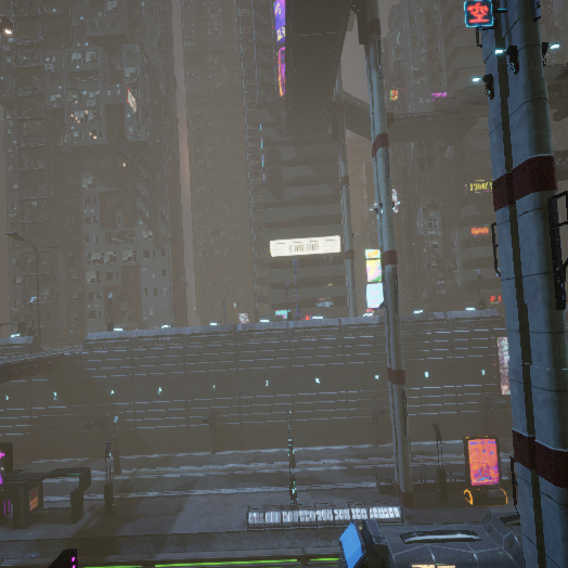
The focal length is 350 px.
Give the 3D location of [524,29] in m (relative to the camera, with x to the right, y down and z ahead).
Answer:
(7.56, -7.98, 11.71)

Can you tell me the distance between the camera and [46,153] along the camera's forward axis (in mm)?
52967

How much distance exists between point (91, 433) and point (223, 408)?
15362 mm

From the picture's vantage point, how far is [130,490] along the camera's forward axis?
29529 mm

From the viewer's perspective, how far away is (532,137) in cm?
1135

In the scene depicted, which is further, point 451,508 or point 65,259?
point 65,259

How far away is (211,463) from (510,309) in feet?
106

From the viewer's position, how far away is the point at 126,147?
51.4 meters

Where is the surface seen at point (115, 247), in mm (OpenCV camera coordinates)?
(-26573, -5561, 54221)

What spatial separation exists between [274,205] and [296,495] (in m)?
39.6

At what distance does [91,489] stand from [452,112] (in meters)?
54.0

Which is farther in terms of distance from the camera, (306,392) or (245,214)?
(245,214)

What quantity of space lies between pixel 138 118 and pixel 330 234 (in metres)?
33.4

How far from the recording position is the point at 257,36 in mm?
54434

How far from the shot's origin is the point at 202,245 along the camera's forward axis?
261 ft

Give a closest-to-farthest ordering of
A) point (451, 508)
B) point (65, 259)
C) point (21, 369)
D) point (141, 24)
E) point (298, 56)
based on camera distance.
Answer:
point (451, 508)
point (21, 369)
point (298, 56)
point (65, 259)
point (141, 24)

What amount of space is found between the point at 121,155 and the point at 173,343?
29.7 metres

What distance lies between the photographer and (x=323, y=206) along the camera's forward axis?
51990 millimetres

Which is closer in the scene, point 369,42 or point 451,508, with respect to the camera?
point 451,508

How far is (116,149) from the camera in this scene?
55696 millimetres

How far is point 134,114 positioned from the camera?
53193 millimetres

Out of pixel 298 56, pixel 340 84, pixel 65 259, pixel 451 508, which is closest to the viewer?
pixel 451 508

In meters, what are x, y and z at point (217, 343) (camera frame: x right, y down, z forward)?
(-7.67, 6.85, 39.10)
